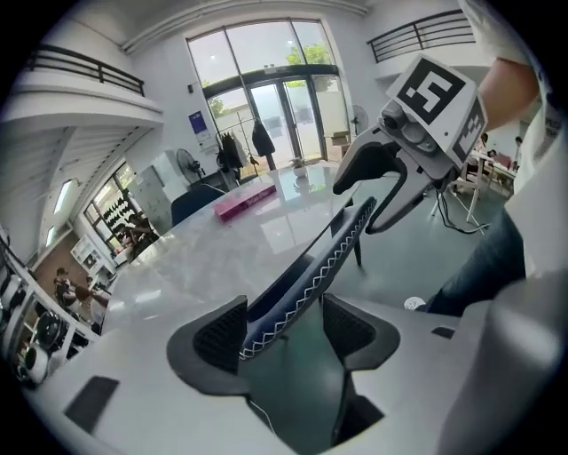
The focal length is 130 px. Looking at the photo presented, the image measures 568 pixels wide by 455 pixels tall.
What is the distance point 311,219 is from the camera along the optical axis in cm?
31.6

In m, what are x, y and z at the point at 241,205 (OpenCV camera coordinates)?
(-0.148, -0.086, 0.460)

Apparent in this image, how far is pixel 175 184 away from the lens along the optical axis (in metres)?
2.426

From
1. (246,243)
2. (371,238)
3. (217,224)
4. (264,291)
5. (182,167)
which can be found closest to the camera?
(264,291)

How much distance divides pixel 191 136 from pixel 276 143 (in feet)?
6.845

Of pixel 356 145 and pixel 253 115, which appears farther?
pixel 253 115

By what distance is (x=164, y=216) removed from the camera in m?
2.638

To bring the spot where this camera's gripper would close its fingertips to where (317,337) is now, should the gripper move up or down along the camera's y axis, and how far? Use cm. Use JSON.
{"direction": "down", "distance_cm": 59.1}

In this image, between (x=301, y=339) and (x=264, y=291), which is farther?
(x=301, y=339)

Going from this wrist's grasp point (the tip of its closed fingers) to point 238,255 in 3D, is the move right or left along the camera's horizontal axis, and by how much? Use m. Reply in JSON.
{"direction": "left", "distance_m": 0.108}

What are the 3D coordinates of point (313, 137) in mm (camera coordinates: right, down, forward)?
(839, -2574, 3246)

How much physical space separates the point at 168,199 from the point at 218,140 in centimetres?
177.6

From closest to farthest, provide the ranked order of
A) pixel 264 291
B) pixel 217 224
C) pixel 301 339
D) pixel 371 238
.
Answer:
pixel 264 291, pixel 217 224, pixel 301 339, pixel 371 238

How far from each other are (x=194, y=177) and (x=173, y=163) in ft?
2.012

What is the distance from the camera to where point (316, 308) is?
81.0 centimetres

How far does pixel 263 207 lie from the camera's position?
1.441 feet

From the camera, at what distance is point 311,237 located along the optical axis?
0.874ft

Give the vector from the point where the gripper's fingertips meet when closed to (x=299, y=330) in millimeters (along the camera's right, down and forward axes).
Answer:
(93, 580, 619)

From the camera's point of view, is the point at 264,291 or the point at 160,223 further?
the point at 160,223

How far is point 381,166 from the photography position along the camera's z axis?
0.507 ft

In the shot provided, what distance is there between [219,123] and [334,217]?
145.58 inches

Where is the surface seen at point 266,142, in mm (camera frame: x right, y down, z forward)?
(-371, -1930, 2647)

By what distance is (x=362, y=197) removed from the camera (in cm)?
164.0

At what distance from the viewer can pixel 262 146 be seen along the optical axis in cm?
273.0

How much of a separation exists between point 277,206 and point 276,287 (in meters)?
0.264

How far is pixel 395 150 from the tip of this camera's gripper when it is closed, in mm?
197

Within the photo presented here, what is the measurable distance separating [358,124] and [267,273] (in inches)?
171.87
